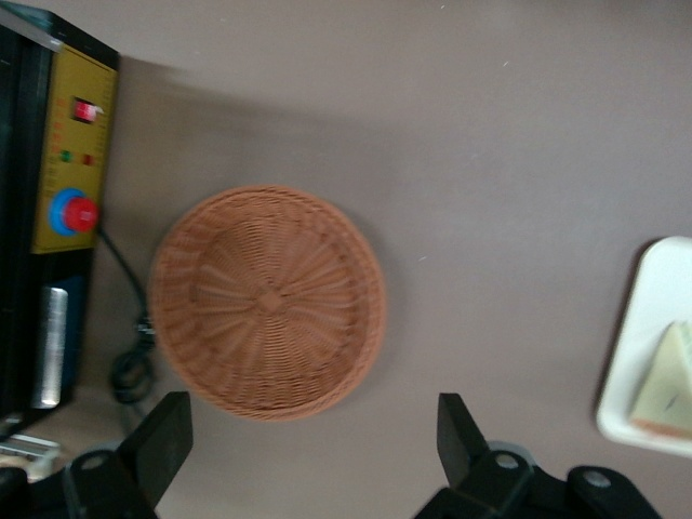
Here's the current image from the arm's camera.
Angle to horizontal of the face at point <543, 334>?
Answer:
0 deg
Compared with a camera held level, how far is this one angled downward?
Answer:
82 deg
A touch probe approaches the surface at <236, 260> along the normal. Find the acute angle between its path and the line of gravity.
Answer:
1 deg
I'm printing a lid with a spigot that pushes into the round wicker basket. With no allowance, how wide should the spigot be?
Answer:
27 cm
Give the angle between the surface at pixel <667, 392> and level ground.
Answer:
2 deg
